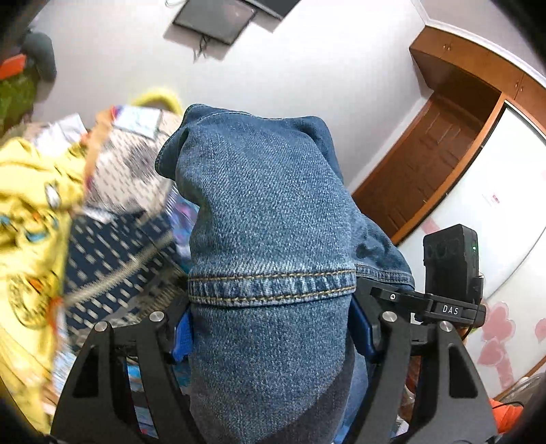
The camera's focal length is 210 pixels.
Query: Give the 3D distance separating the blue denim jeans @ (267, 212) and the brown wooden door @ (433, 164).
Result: roughly 223.7cm
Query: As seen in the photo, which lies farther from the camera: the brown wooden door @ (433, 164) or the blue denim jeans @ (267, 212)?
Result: My answer is the brown wooden door.
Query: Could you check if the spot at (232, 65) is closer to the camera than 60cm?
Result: no
